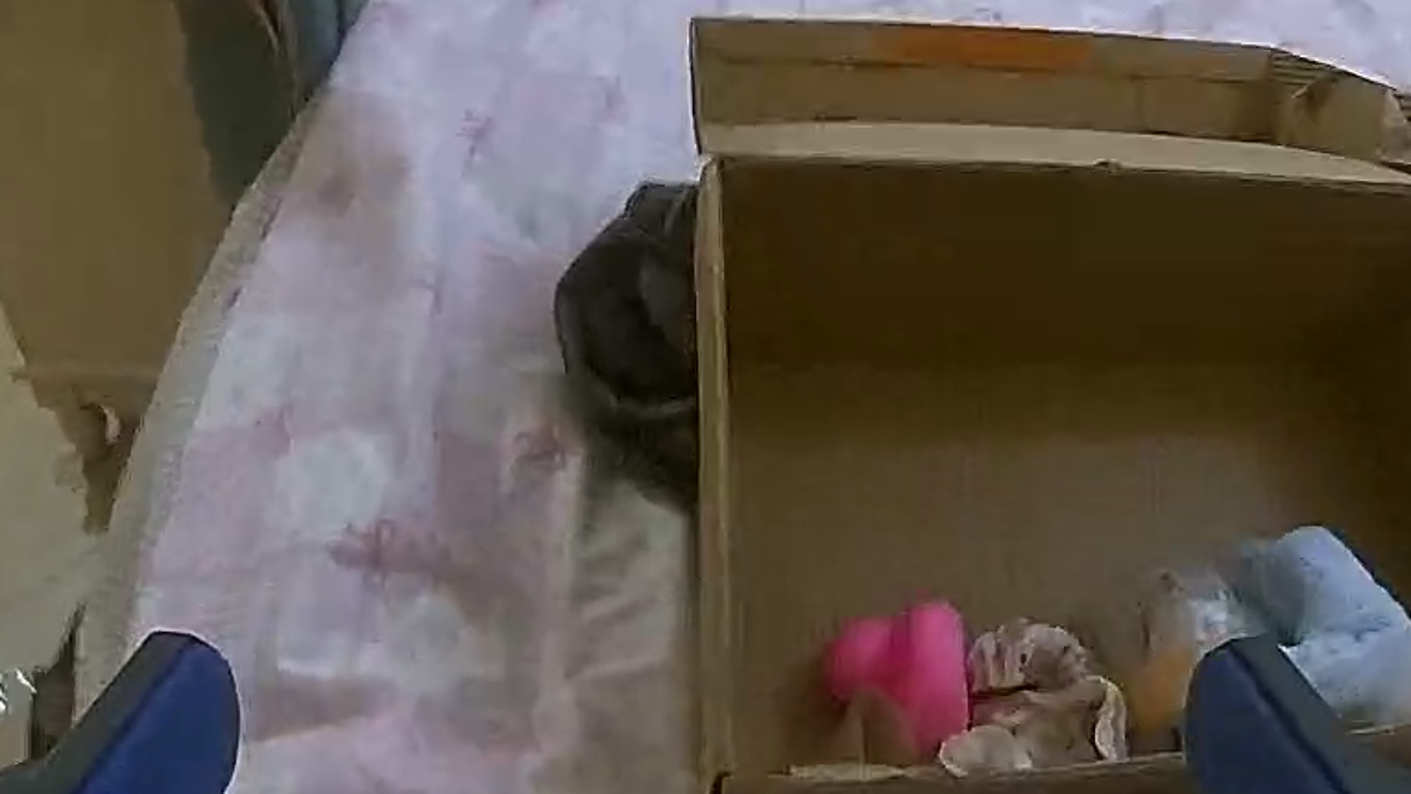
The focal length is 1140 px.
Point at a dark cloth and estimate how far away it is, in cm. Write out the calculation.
Position in the image: (627, 318)
Edge pixels: (626, 202), (626, 471)
Apparent size = 471 − 202 = 269 px
True size ≈ 10.4 cm
Distance = focal length × true size / apparent size = 1140 × 10.4 / 269 = 44.1 cm
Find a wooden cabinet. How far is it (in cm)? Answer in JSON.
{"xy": [78, 141], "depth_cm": 83.0}
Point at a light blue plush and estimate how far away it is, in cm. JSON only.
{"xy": [1336, 623], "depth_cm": 29.1}
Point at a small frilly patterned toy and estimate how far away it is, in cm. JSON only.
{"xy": [1031, 687], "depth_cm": 31.7}
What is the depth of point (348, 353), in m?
0.45
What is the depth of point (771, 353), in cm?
41.0
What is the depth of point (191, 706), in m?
0.10
